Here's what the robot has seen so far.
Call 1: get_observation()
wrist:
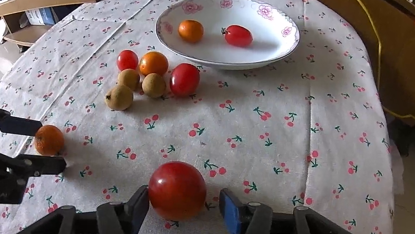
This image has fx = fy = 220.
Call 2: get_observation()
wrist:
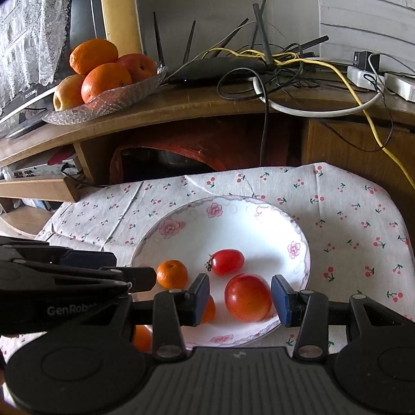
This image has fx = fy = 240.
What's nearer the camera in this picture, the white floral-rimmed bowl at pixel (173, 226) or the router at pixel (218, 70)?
The white floral-rimmed bowl.
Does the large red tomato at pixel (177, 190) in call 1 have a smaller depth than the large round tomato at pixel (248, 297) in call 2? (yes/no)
Yes.
